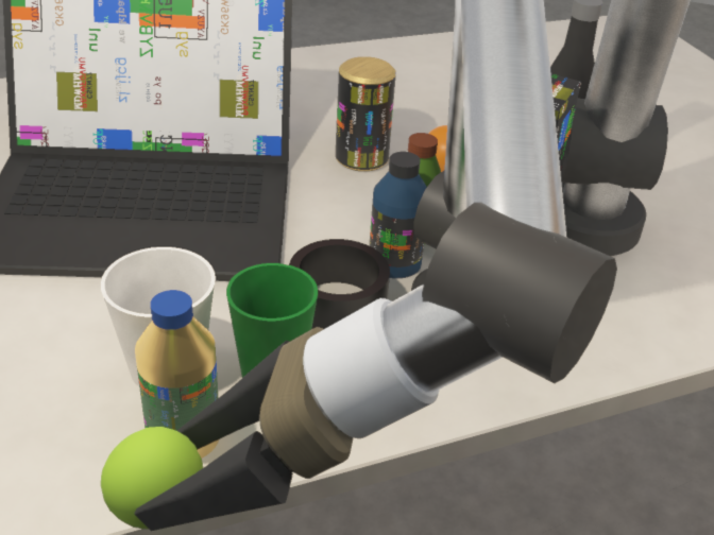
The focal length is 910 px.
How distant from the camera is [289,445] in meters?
0.49

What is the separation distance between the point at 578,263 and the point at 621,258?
1.854 ft

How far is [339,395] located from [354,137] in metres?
0.61

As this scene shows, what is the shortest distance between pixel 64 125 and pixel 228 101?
0.625 ft

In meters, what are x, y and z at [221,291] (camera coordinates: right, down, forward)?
(-0.134, 0.024, 0.904)

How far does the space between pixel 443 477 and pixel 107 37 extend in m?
1.17

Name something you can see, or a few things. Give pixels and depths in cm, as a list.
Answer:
- bottle [397, 216]: 88.7 cm
- laptop [139, 136]: 106.3 cm
- cup [269, 300]: 79.1 cm
- can [364, 113]: 104.3 cm

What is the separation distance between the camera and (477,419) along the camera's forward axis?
785 mm

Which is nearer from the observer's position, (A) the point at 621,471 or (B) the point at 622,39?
(B) the point at 622,39

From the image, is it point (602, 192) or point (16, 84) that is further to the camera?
point (16, 84)

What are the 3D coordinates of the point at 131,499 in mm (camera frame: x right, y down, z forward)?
(-134, 138, 546)

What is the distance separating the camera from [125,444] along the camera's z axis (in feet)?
1.85

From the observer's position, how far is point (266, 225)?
38.43 inches

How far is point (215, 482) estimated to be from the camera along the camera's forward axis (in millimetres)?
499

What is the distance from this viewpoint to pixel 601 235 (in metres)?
0.96

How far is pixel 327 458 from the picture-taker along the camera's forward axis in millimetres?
493

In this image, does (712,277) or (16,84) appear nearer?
(712,277)

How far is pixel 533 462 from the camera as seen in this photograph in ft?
6.25
